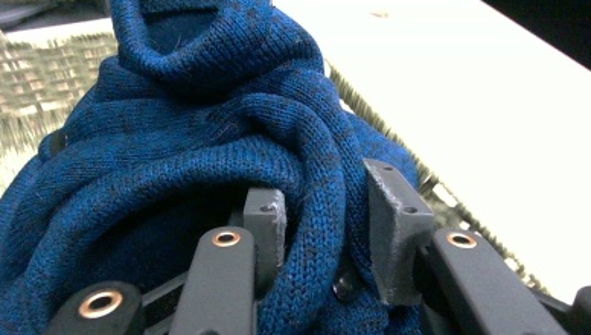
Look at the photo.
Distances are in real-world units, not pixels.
[request] Distance between the spot at (31,308) and the spot at (323,191) please
Answer in a sentence.
[reply] distance from the spot at (31,308) to the spot at (323,191) is roughly 7.8 centimetres
[request] Distance between the spot at (323,154) and the spot at (488,107) please
Answer in a sentence.
[reply] distance from the spot at (323,154) to the spot at (488,107) is roughly 41.9 centimetres
[request] Distance between the spot at (169,175) and the spot at (555,131) please
Answer in a sentence.
[reply] distance from the spot at (169,175) to the spot at (555,131) is roughly 50.1 centimetres
[request] Please report the distance between the lens and the spot at (555,131). Answer in a sentence.
[reply] The spot at (555,131) appears at a camera distance of 42.3 centimetres.
[request] Quick one: depth of the spot at (488,107)? Answer in a sentence.
[reply] From the lens, the spot at (488,107) is about 42.3 centimetres away.
